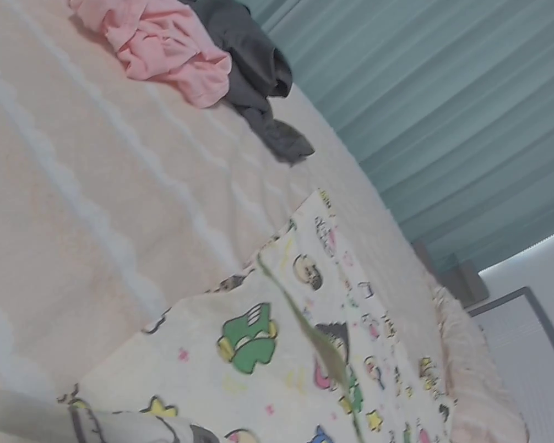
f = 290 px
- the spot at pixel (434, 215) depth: 160.5 centimetres
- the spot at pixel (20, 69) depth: 14.9 centimetres
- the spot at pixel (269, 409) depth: 15.3 centimetres
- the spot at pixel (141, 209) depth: 16.6 centimetres
